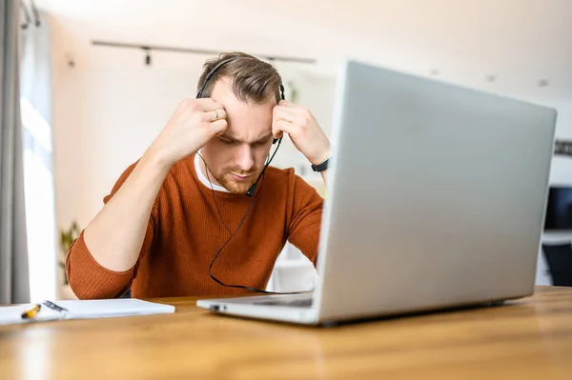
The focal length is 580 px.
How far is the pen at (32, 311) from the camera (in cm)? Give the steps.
Edge pixels: (21, 317), (41, 306)
Physical size across the line of sight ≈ 3.2 cm
Size in the image = √((41 - 21)² + (317 - 306)²) = 23 px
Depth = focal length × physical size / size in the image = 580 × 3.2 / 23 = 80.7 cm
